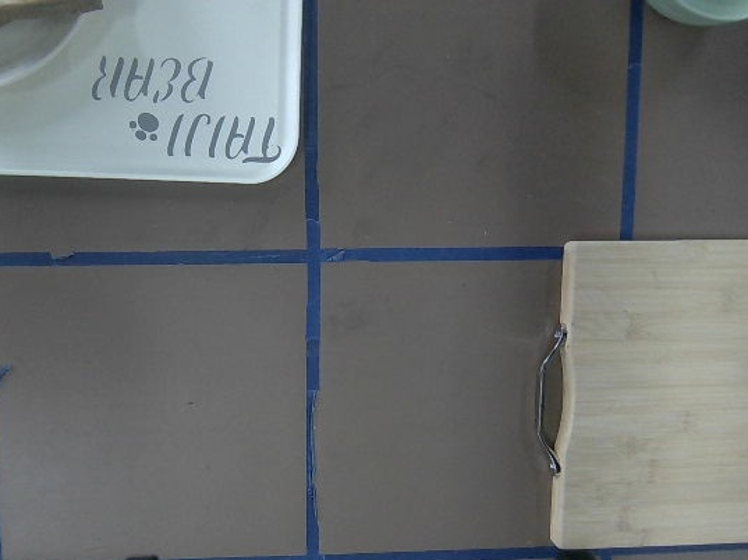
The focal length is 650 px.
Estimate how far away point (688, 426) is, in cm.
49.0
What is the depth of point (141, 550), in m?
0.496
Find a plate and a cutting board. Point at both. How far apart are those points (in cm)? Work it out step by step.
Plate: pixel (6, 55), depth ≈ 44.0 cm
Cutting board: pixel (653, 425), depth ≈ 48.8 cm
Offset in the image plane ≈ 53.4 cm
Depth offset = 48.8 - 44.0 = 4.8 cm
Total distance = √(offset in the image plane² + depth offset²) = √(53.4² + 4.8²) = 53.6 cm
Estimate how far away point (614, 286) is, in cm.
47.4
